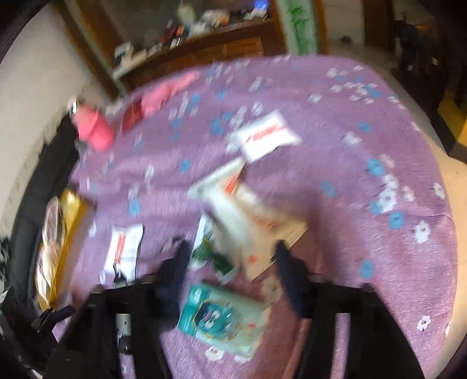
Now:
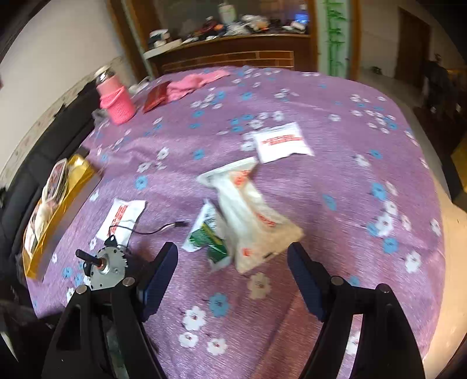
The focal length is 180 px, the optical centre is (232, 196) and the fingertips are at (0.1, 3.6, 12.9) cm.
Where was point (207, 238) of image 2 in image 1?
[210, 252]
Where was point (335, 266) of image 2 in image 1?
[346, 254]
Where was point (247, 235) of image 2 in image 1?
[249, 242]
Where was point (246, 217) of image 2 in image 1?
[245, 224]
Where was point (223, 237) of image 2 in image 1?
[225, 249]
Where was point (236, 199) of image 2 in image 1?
[231, 207]
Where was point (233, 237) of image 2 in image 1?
[235, 247]
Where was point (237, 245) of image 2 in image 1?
[241, 253]
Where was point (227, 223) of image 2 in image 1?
[227, 234]
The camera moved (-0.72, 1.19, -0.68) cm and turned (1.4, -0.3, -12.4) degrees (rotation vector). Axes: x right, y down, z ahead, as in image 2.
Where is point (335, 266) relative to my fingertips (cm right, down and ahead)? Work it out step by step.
Same point in image 1: (346, 254)
Lens distortion: too large to triangulate
Depth ~ 14.4 cm
Right of the camera ~ 10.0 cm
Down from the camera ~ 6.9 cm
From the fingertips = (right, down, depth) - fingertips = (10.0, 6.9, 14.4) - (0.1, 3.6, 12.9) = (9.9, 3.3, 1.5) cm
Between the fingers? no
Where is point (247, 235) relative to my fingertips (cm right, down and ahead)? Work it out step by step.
Same point in image 1: (249, 242)
Lens distortion: small
Without the rotation = (249, 242) rotated by (-1.4, 0.3, 12.4) degrees = (239, 249)
Disparity in y = 249 - 235 = 14 px
Pixels from centre = 249 - 196 = 53 px
Depth = (focal length * move down - pixels from centre * move ahead) / disparity = (180 * 1.19 - 53 * (-0.68)) / 14 = (214.2 - (-36.04)) / 14 = 250.24 / 14 = 17.9 cm
Right of the camera = (x - centre x) * depth / focal length = (247 - 232) * 17.9 / 180 = 1.5 cm
Down from the camera = (y - centre y) * depth / focal length = (235 - 196) * 17.9 / 180 = 3.9 cm
From the fingertips = (right, down, depth) - fingertips = (1.5, 3.9, 17.9) - (0.1, 3.6, 12.9) = (1.4, 0.3, 5.0) cm
Between the fingers? no
